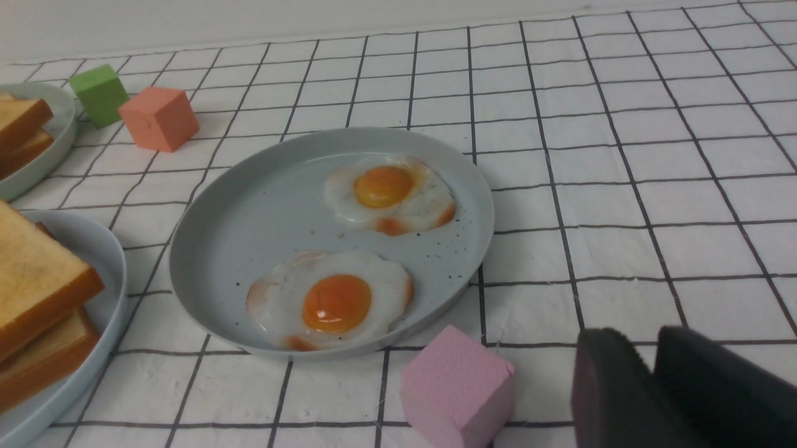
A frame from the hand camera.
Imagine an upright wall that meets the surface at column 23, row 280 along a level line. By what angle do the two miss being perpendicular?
3 deg.
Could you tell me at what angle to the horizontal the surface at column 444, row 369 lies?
2 deg.
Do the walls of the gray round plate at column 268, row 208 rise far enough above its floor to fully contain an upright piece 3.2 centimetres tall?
No.
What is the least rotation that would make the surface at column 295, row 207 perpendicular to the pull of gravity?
1 deg.
